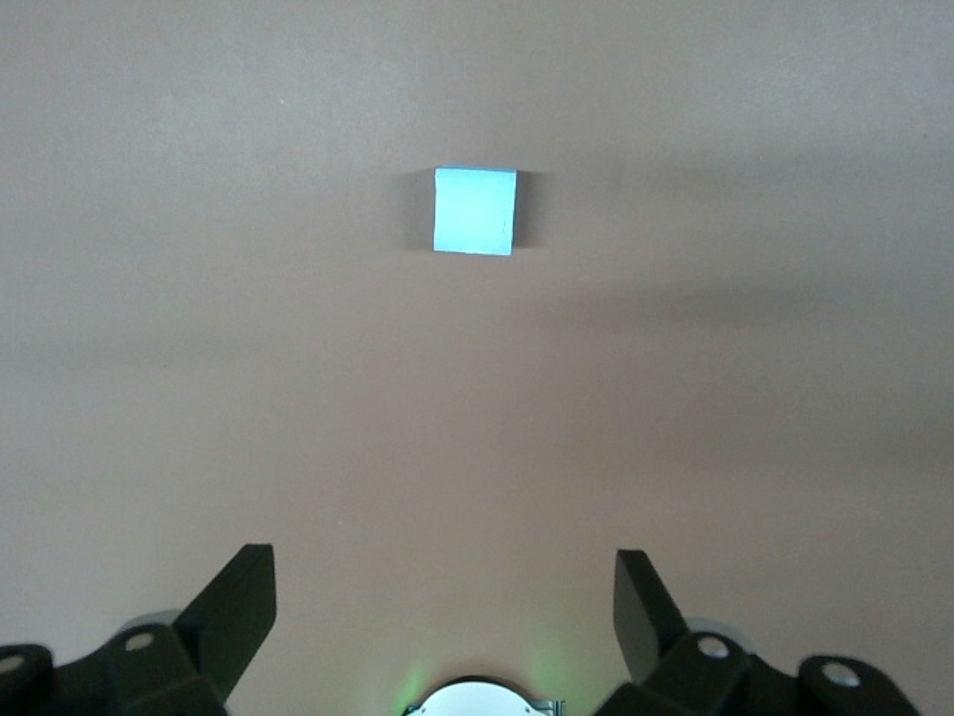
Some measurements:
[request] Where is the light blue block left-right relative to the gripper fingers, and how far? (Unit: mm)
[reply] right by 5
[request] What is the projected distance from the fingertips to the light blue block along the approach direction? (Unit: mm) Number only.
[reply] 275
